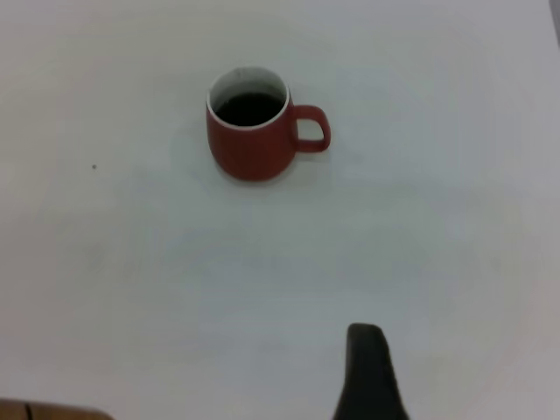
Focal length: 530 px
Point column 114, row 17 or point column 385, row 287: which one is farther away from the camera? Point column 114, row 17
Range to the cup at pixel column 251, row 140, in millimeters? Roughly is fine. 503 millimeters
What's the depth of point column 189, row 308 in this frame, in millimeters? Roughly is fine. 496 millimeters
What's the distance from my viewpoint to point column 322, row 62, in millimeters? Roughly is fine. 646 millimeters
please estimate depth for point column 72, row 190
Use millimeters. Roughly is fine. 560 millimeters
I need to know: is point column 430, row 101 over 1000 millimeters from the camera? No
how far away is point column 418, row 380 from the camera in this shot
Use millimeters. Roughly is fine. 462 millimeters
